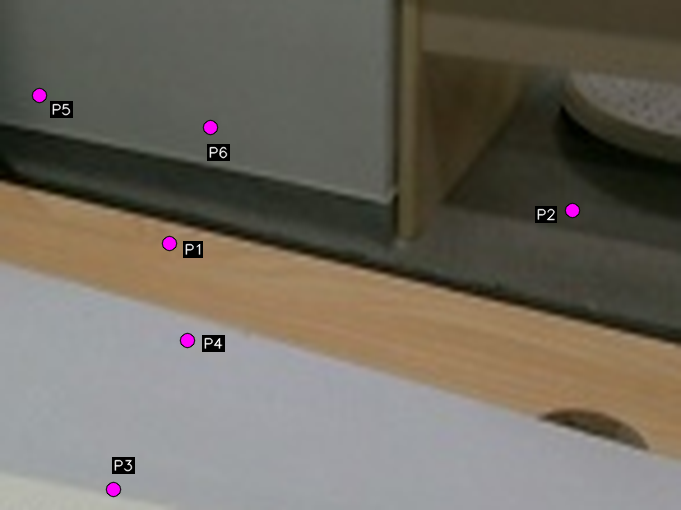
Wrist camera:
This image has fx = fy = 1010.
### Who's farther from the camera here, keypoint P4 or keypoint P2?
keypoint P2

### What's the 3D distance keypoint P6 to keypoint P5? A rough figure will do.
358mm

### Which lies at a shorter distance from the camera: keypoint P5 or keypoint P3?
keypoint P3

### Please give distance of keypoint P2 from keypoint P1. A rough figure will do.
1323mm

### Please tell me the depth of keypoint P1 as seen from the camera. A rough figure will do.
551mm

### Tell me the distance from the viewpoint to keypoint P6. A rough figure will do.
1714mm

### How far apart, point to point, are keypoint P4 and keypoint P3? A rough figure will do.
94mm

